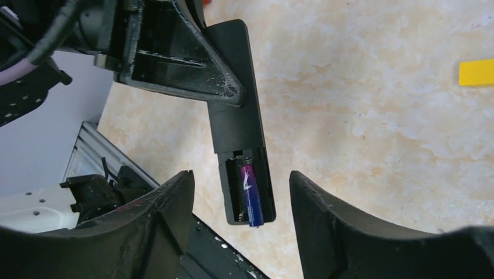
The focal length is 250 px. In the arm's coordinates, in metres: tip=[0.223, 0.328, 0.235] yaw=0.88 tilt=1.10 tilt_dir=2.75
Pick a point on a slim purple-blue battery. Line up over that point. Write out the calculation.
Slim purple-blue battery: at (251, 191)
Where the gripper would land: (267, 176)
Gap right in the image ≈ -0.010 m
Gap up in the image ≈ -0.010 m
Image right, in the arm's axes = (cos(yaw), sin(yaw)) = (cos(0.88), sin(0.88)) = (0.637, 0.771)
Image up, in the arm's axes = (-sin(yaw), cos(yaw)) = (-0.771, 0.637)
Move = gap right · image right + gap up · image up = -0.010 · (0.637, 0.771) + (-0.010) · (-0.771, 0.637) = (0.001, -0.014) m
Goal = tip + move = (0.223, 0.328) + (0.001, -0.014) = (0.224, 0.314) m
Length of the move = √(0.001² + (-0.014)²) = 0.014 m
Already lined up (within 0.02 m)? 0.014 < 0.02, so yes
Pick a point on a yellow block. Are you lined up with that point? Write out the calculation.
Yellow block: at (476, 70)
Where the gripper would land: (267, 176)
Gap right in the image ≈ 0.163 m
Gap up in the image ≈ 0.110 m
Image right, in the arm's axes = (cos(yaw), sin(yaw)) = (cos(0.88), sin(0.88)) = (0.637, 0.771)
Image up, in the arm's axes = (-sin(yaw), cos(yaw)) = (-0.771, 0.637)
Move = gap right · image right + gap up · image up = 0.163 · (0.637, 0.771) + 0.110 · (-0.771, 0.637) = (0.019, 0.196) m
Goal = tip + move = (0.223, 0.328) + (0.019, 0.196) = (0.242, 0.524) m
Length of the move = √(0.019² + 0.196²) = 0.197 m
Lined up (within 0.02 m)? 0.197 ≥ 0.02, so no
